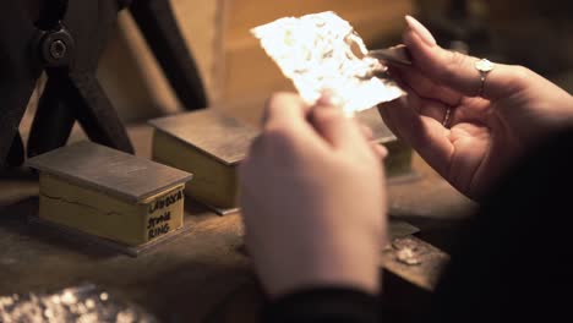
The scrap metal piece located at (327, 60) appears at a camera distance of 67 cm.
